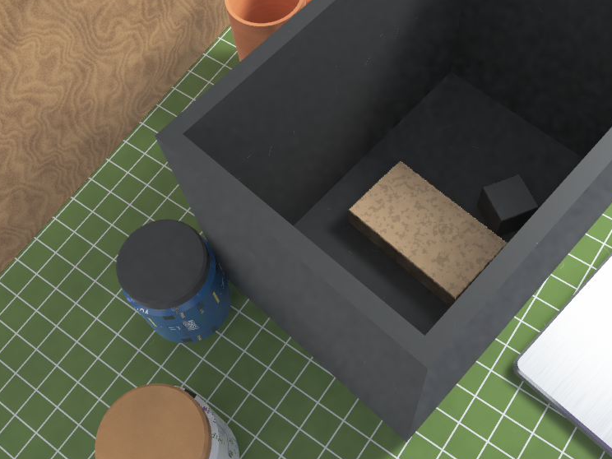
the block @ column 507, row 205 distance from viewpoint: 57.1 cm.
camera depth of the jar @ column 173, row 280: 50.4 cm.
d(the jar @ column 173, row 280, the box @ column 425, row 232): 20.7 cm.
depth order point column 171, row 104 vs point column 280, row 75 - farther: Point column 171, row 104.
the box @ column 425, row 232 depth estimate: 57.8 cm.
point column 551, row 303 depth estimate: 57.1 cm.
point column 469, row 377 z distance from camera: 55.2 cm.
